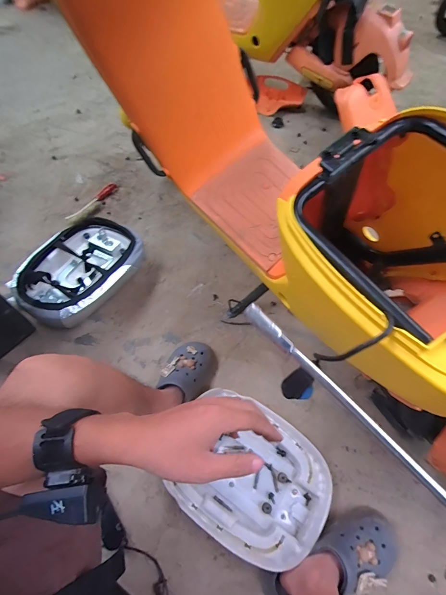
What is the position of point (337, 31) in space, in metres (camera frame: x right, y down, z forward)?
(0.413, -0.960, 1.101)

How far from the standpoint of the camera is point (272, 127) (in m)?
1.371

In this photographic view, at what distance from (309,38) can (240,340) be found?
1233 millimetres

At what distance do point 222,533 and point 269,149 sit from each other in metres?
0.874

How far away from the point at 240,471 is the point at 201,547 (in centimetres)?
49.3

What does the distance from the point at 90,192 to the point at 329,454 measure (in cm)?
112.2

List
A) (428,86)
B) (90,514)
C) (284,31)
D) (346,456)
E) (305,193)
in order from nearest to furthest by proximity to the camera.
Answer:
1. (90,514)
2. (305,193)
3. (346,456)
4. (284,31)
5. (428,86)

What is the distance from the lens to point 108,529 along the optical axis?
0.615 m

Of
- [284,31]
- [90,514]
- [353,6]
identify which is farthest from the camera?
[284,31]

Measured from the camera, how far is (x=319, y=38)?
115.2 centimetres

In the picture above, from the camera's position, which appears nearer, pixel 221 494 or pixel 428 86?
pixel 221 494

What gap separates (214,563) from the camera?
613mm

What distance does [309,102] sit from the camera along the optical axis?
1.417m

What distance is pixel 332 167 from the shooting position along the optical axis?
0.384 meters

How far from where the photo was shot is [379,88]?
3.699 feet

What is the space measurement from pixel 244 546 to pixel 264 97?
66.86 inches

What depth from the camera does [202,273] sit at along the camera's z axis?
0.958 meters

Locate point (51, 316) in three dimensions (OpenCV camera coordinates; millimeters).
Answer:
(-411, 47, 730)

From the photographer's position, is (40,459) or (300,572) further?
(300,572)

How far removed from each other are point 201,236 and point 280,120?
77.0 centimetres

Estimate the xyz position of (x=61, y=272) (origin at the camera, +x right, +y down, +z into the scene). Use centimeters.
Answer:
(-44.6, -6.8, 83.9)

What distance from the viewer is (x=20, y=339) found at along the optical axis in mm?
787
